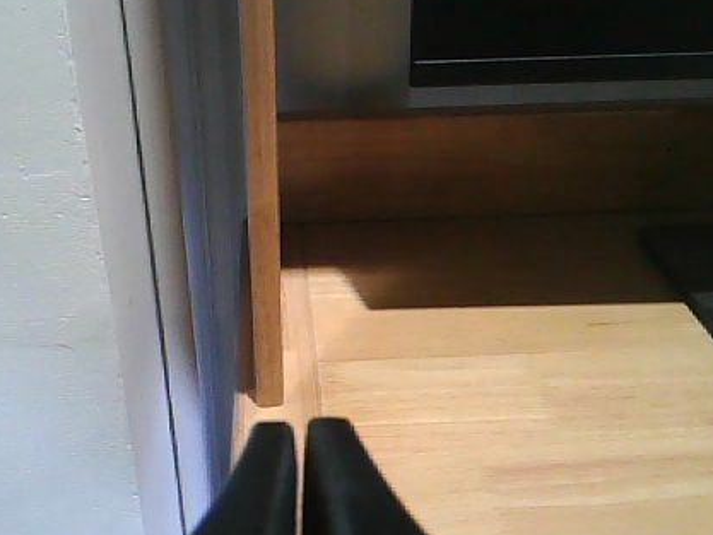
In this picture, how far from the camera is the surface at (462, 419) in m? Digits only.
0.423

State how much farther from the camera the surface at (305, 173) is than the surface at (477, 23). [m] Digits only.
0.186

So how far away from us is the surface at (21, 277) in this picture in m? Digits only.
0.383

